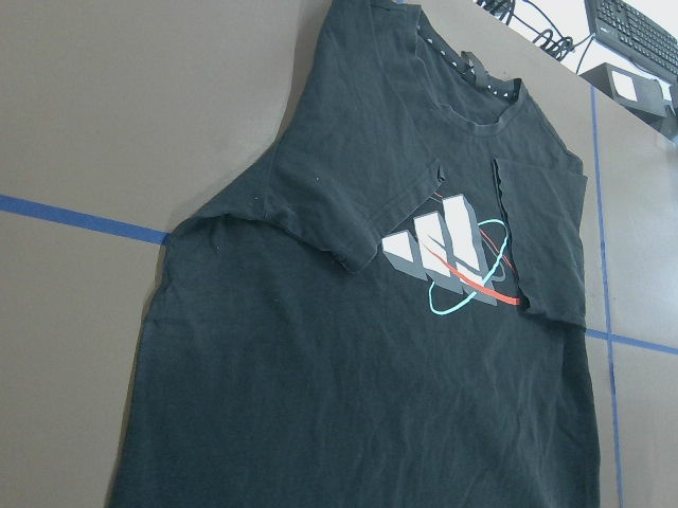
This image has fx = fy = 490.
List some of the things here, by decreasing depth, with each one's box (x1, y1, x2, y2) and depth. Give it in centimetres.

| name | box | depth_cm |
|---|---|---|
| black keyboard | [585, 0, 678, 84] | 108.6 |
| black coiled cable | [532, 29, 574, 61] | 82.6 |
| dark gray shirt | [110, 0, 599, 508] | 45.7 |

